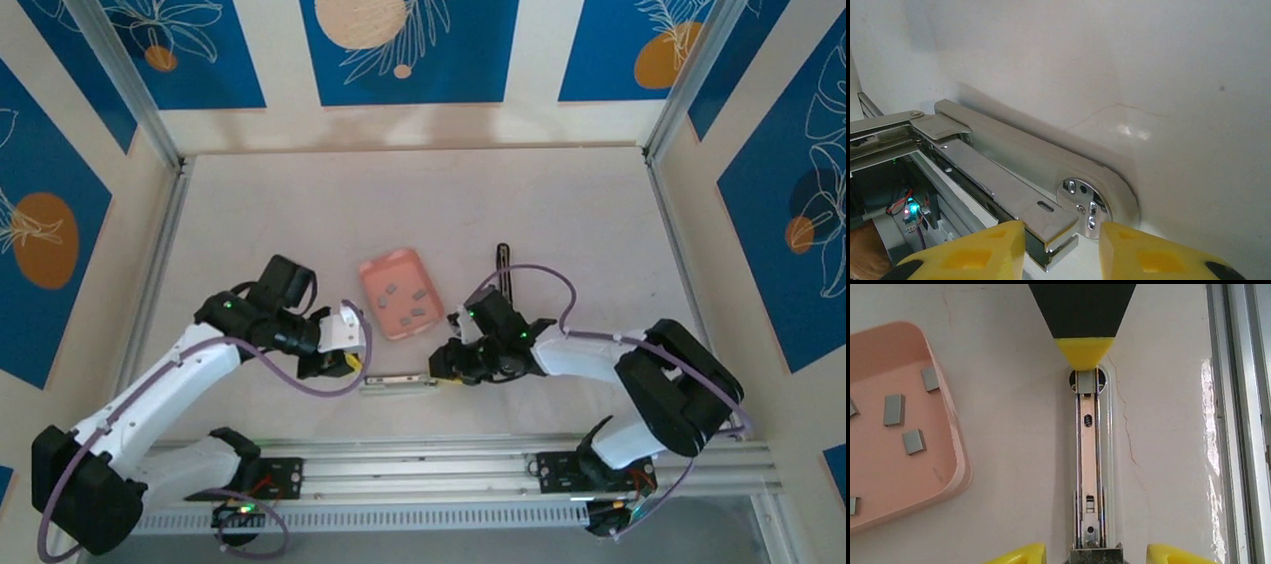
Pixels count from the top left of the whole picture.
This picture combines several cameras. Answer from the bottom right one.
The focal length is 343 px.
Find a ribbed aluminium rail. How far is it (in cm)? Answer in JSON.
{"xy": [1251, 402], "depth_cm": 26.5}
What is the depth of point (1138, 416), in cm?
26.2
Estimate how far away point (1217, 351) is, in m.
0.278
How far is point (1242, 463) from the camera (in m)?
0.254
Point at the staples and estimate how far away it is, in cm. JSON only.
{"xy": [895, 410], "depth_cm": 25.7}
